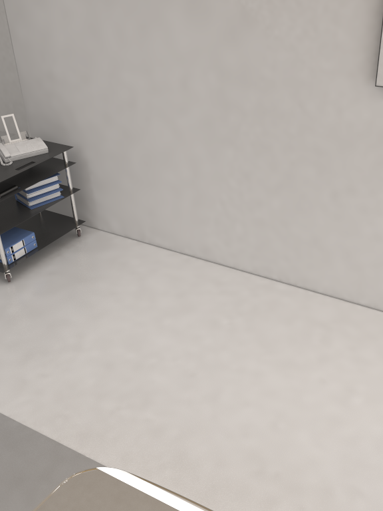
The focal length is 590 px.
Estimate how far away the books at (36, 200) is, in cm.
508.5
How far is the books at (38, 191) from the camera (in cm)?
504.6
